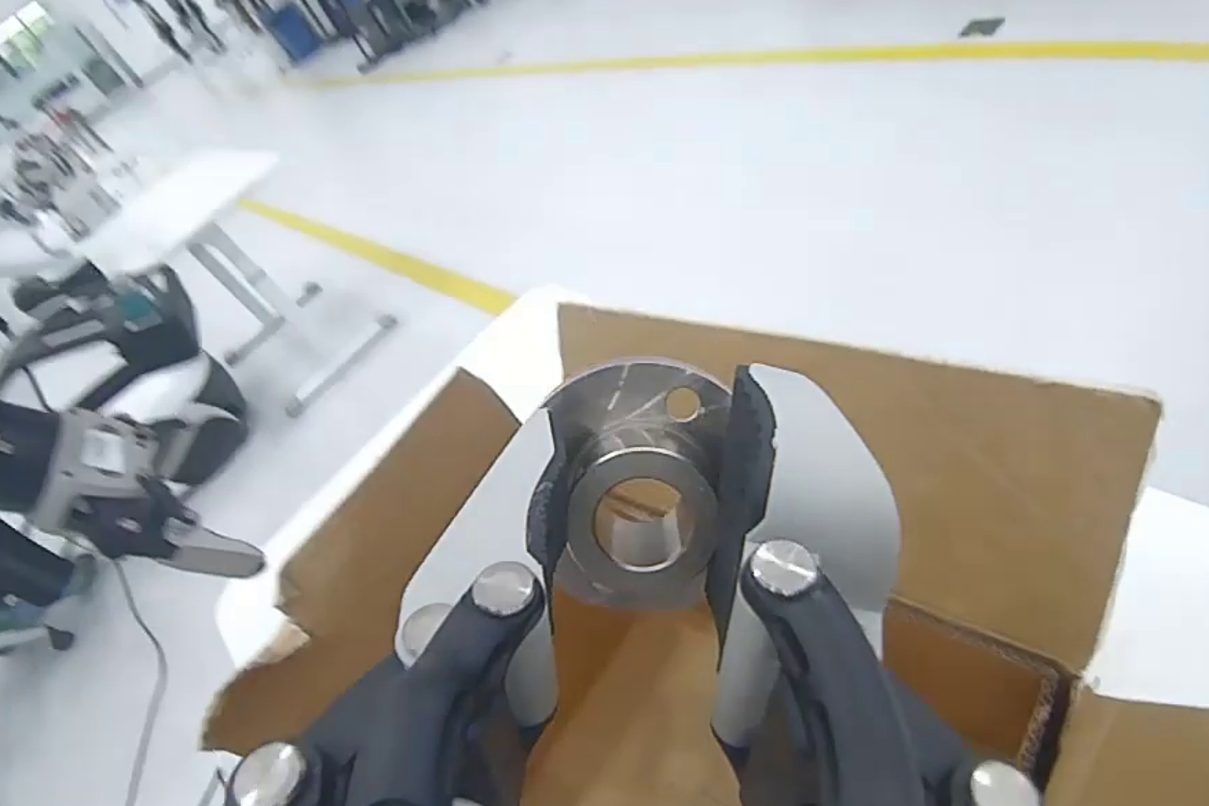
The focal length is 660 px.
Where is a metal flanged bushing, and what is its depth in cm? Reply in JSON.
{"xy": [641, 428], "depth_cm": 12.5}
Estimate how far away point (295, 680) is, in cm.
32.7
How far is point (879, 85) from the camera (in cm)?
205.4
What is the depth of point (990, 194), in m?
1.580
